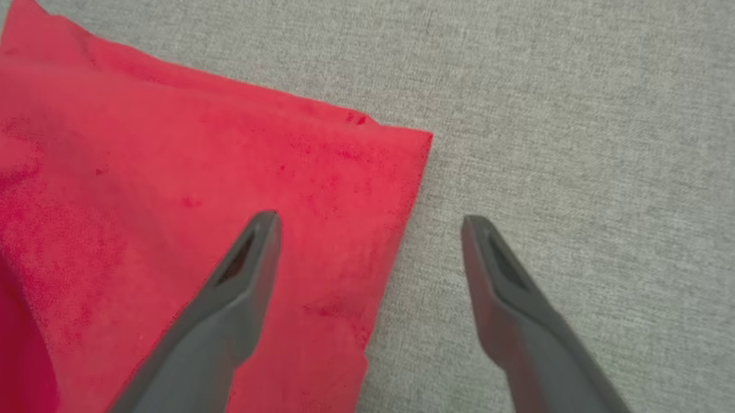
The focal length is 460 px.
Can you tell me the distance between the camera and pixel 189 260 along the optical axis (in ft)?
0.497

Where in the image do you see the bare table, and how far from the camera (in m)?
[687, 85], 0.161 m

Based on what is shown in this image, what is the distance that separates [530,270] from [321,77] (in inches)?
4.28

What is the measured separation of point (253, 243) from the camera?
0.093 m

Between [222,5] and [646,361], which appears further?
[222,5]

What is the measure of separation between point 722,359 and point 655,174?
0.061 m

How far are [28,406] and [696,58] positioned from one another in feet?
0.883

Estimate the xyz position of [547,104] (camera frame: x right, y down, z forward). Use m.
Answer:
(0.066, -0.038, 0.167)

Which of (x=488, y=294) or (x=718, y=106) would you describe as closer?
(x=488, y=294)

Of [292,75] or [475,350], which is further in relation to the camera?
[292,75]

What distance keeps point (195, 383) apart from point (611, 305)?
5.23 inches

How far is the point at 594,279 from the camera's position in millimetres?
151

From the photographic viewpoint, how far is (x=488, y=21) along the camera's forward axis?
0.179 metres

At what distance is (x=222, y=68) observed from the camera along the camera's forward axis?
0.193 meters

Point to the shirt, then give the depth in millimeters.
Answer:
(86, 205), 160 millimeters

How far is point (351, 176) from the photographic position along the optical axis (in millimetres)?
151

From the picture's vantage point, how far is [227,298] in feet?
0.261

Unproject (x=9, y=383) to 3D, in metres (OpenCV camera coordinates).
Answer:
(-0.123, 0.061, 0.151)

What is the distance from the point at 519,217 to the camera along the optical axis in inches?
6.27
